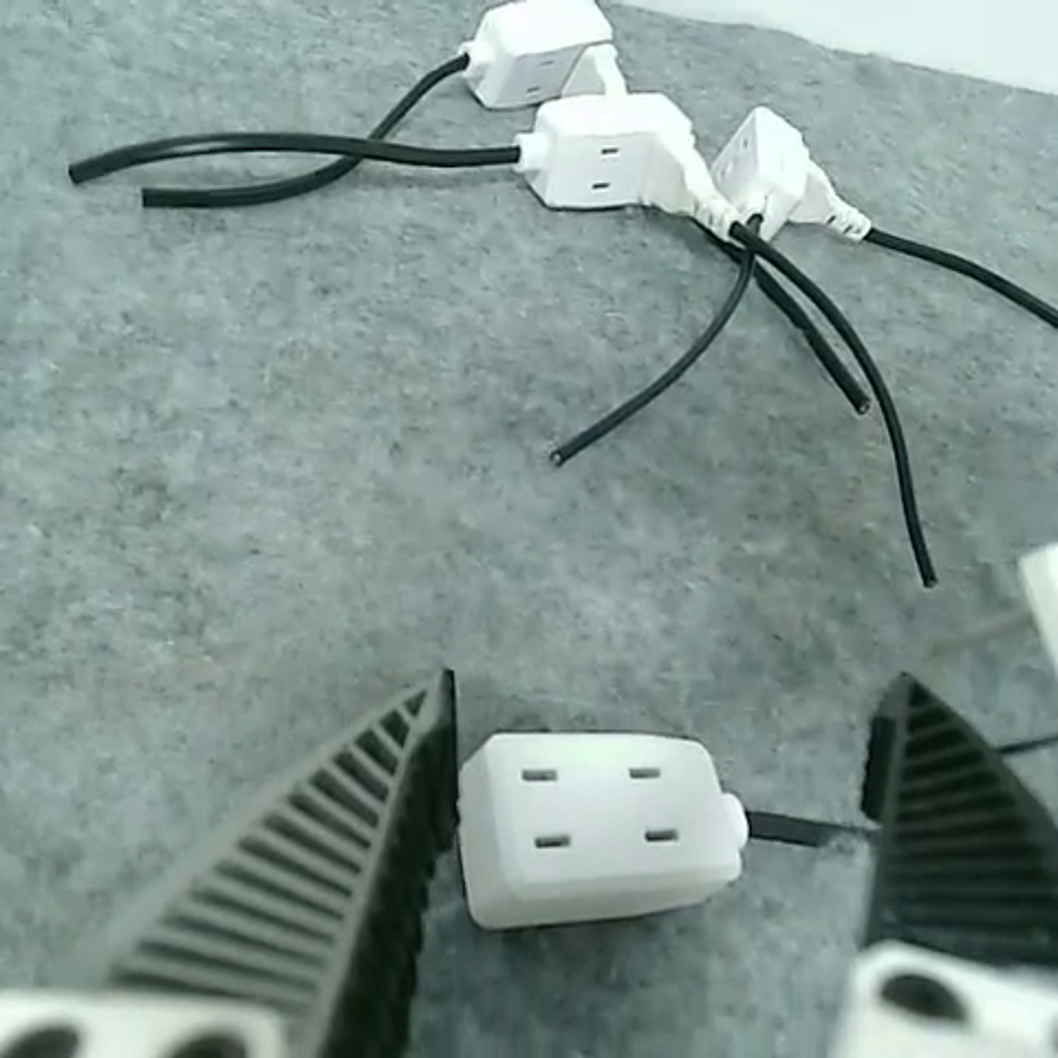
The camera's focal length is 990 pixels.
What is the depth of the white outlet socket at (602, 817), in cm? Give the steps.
Actual size ~ 3.2 cm
Opposite edges: (602, 735), (602, 918)
Size in the image = 918 - 735 = 183 px
Distance from the camera = focal length * actual size / size in the image = 990 * 3.2 / 183 = 17.3 cm
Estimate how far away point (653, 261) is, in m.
0.314
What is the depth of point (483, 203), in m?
0.302
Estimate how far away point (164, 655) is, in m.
0.186
